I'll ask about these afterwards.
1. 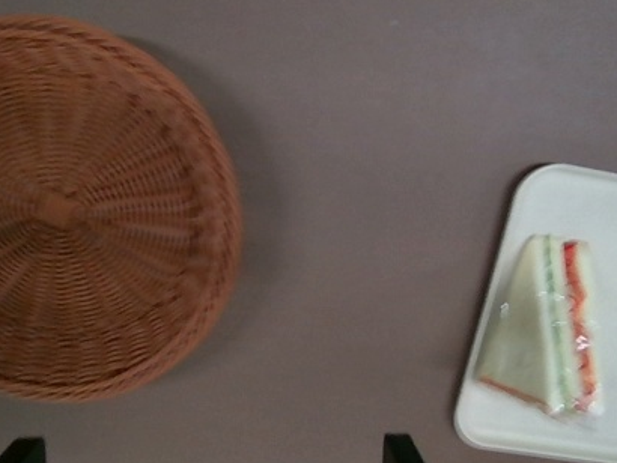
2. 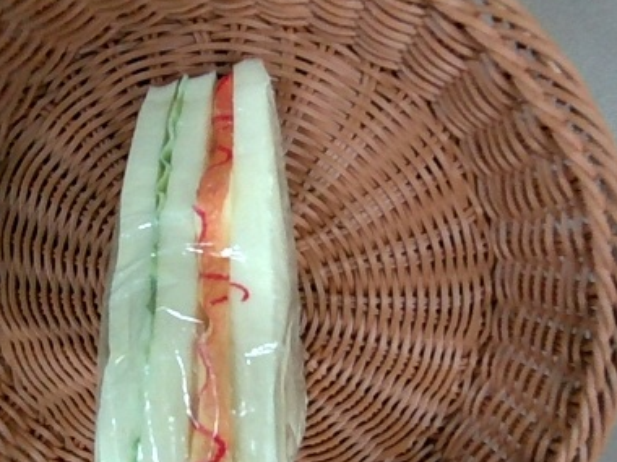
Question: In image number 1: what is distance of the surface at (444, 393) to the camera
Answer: approximately 53.2 cm

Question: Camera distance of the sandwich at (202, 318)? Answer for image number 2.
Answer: approximately 17.5 cm

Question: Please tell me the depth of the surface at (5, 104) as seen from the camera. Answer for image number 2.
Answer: approximately 24.1 cm

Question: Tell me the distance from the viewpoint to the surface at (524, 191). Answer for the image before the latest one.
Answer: approximately 48.1 cm

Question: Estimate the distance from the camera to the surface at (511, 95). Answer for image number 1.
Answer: approximately 46.4 cm

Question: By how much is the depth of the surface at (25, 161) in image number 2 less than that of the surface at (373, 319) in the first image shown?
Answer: 25.7 cm

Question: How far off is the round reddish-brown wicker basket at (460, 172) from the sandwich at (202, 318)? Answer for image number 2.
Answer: approximately 12.7 cm

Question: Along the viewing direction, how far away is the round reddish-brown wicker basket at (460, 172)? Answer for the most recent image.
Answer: approximately 25.2 cm

